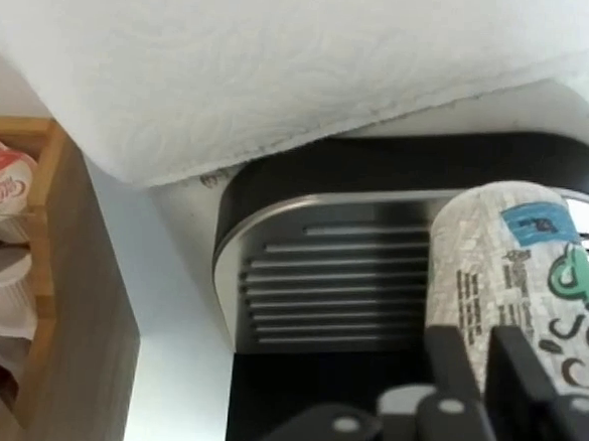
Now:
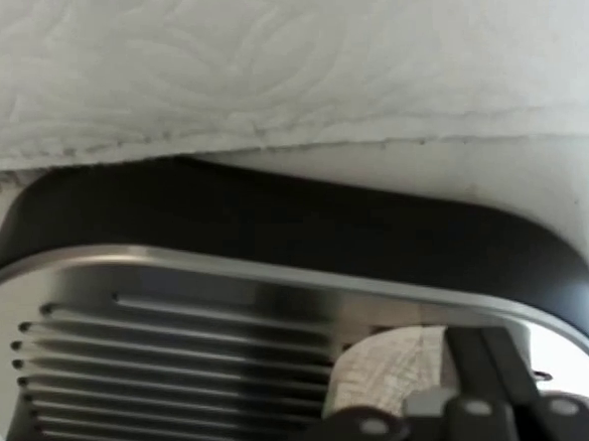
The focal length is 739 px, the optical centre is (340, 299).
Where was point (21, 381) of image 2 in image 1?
[246, 302]
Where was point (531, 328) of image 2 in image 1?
[567, 202]
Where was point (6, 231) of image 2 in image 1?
[225, 208]
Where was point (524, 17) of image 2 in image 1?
[522, 11]
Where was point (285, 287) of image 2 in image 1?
[406, 203]
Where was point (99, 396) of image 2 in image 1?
[295, 305]
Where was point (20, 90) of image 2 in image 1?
[233, 116]
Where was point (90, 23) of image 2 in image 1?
[272, 69]
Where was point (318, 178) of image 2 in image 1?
[414, 135]
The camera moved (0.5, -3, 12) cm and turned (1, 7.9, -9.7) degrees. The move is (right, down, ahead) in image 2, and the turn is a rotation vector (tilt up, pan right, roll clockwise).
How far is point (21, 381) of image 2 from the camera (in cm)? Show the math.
Same point in image 1: (246, 302)
Lens distortion: small
Without the rotation = (246, 302) rotated by (-1, -7.9, 9.7) degrees = (140, 290)
Shift in x = 140 - 21 = 119 px
Pixels from centre = 140 - 340 = -200 px
Depth = (focal length · move right - pixels from centre · move ahead) / shift = (739 · 0.5 - (-200) · 12) / 119 = (369.5 - (-2400)) / 119 = 2769.5 / 119 = 23.3 cm
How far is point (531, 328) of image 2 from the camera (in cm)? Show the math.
Same point in image 1: (567, 202)
Lens distortion: small
Without the rotation = (567, 202) rotated by (-1, -7.9, 9.7) degrees = (471, 248)
Shift in y = 248 - 328 = -80 px
Pixels from centre = 248 - 299 = -51 px
Depth = (focal length · move down - pixels from centre · move ahead) / shift = (739 · (-3) - (-51) · 12) / (-80) = (-2217 - (-612)) / (-80) = -1605 / (-80) = 20.1 cm
